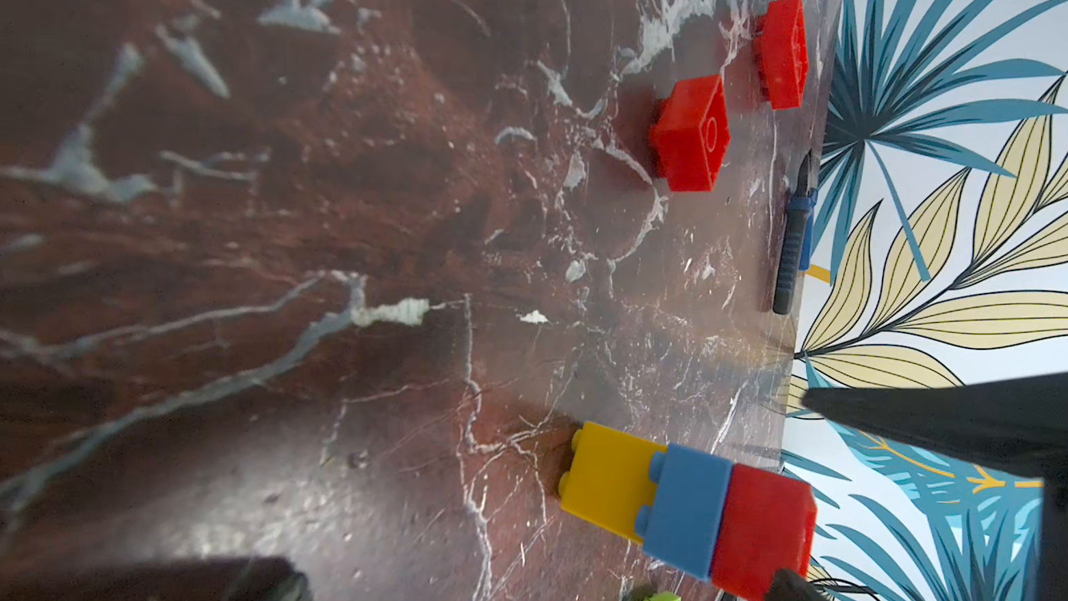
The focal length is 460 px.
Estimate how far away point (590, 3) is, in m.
0.15
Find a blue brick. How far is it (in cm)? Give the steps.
Pixel: (679, 526)
Edge pixels: (654, 503), (720, 519)
Span in pixels = √((720 - 654)² + (519 - 503)²) = 68 px
Real span ≈ 1.9 cm
Distance = focal length · real span / span in pixels = 460 · 1.9 / 68 = 12.9 cm
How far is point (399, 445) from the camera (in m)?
0.11
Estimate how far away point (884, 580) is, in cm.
68.8
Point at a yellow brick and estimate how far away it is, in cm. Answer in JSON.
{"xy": [605, 489], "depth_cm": 16.1}
